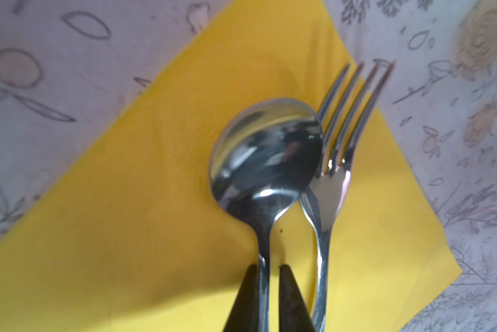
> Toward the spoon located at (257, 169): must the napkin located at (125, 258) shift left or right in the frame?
Right.
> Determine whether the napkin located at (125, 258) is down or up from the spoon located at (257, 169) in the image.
Down.
